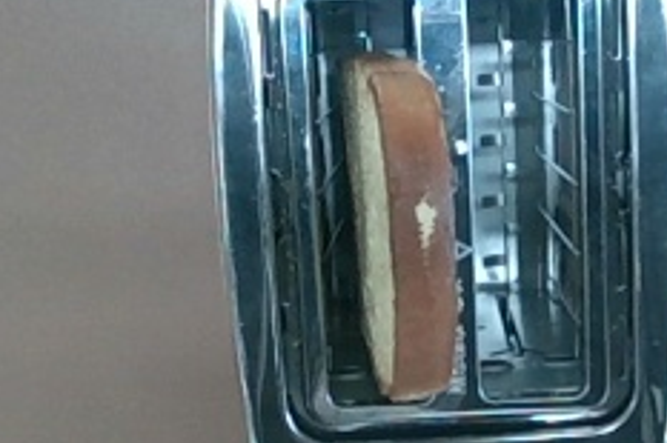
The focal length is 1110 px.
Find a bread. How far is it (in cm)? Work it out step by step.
Pixel: (399, 152)
Edge pixels: (389, 58), (422, 399)
Apparent size = √((422 - 389)² + (399 - 58)²) = 343 px
True size ≈ 10.3 cm
Distance = focal length · true size / apparent size = 1110 · 10.3 / 343 = 33.3 cm
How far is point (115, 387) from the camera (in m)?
0.567
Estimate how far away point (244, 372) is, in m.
0.378
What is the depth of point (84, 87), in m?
0.543
